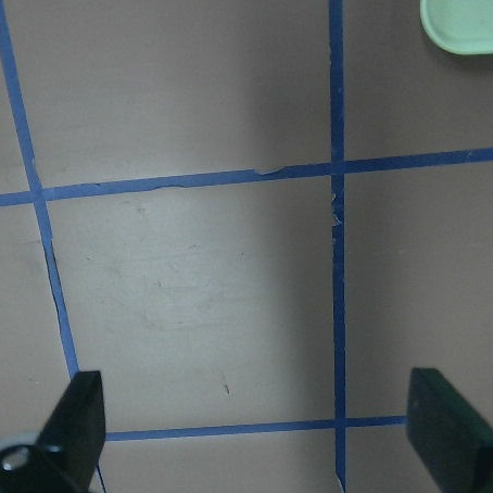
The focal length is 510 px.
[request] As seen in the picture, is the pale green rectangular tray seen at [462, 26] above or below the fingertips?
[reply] The pale green rectangular tray seen at [462, 26] appears above the fingertips in the picture.
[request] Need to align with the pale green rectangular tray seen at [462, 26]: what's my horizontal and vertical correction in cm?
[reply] Roughly 15.6cm right and 15.8cm up.
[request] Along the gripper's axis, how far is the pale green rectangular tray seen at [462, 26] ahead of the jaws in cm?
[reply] The pale green rectangular tray seen at [462, 26] is 24.1cm ahead.
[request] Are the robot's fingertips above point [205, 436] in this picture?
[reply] Yes.
